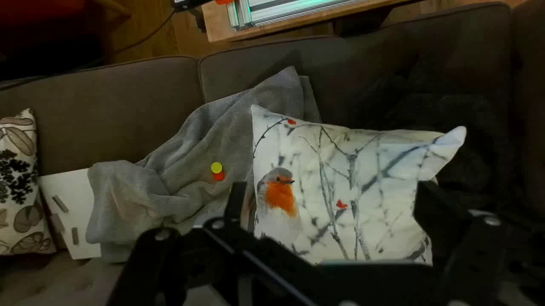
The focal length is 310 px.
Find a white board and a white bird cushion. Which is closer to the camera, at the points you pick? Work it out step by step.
White board: at (70, 208), depth ≈ 99.2 cm
White bird cushion: at (336, 182), depth ≈ 60.6 cm
Compare the depths: 60.6 < 99.2
Answer: white bird cushion
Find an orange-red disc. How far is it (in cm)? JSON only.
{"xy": [219, 176], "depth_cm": 88.5}
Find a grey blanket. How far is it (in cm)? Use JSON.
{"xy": [179, 169], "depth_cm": 86.4}
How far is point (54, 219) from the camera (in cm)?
101.0
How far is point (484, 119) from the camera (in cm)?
69.2
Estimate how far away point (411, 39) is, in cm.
75.3
